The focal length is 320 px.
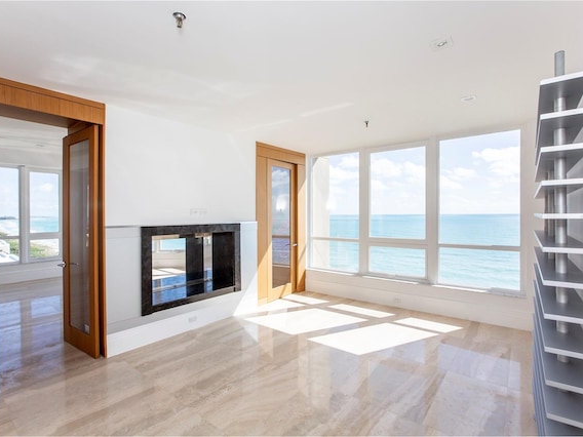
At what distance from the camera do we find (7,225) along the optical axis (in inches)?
268

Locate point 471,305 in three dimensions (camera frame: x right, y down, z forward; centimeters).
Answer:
(245, 118, 437)

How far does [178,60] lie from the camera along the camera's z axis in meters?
2.37

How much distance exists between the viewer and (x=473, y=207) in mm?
4534

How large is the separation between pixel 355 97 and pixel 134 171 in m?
2.50

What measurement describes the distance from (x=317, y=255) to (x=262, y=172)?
2061mm

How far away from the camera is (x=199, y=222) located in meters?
4.21

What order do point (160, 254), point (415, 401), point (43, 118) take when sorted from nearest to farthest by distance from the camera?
1. point (415, 401)
2. point (43, 118)
3. point (160, 254)

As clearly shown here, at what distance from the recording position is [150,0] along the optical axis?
171 cm

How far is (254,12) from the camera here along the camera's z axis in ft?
5.98

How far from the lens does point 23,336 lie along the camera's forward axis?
377 cm

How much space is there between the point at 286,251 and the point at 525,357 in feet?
11.7

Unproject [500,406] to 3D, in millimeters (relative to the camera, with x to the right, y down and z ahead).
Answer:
(1578, 1424, 2424)

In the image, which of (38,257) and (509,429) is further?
(38,257)

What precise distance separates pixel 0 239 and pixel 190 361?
20.7 feet

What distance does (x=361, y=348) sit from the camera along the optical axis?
11.3ft

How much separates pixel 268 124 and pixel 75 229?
257 cm

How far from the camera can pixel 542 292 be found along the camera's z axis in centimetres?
163

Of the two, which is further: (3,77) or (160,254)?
(160,254)

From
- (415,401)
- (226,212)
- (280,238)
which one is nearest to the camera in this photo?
(415,401)

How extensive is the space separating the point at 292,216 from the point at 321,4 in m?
4.26

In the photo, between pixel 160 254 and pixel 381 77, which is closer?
pixel 381 77

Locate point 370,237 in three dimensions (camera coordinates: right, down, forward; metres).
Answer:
(1.34, 0.32, 5.44)
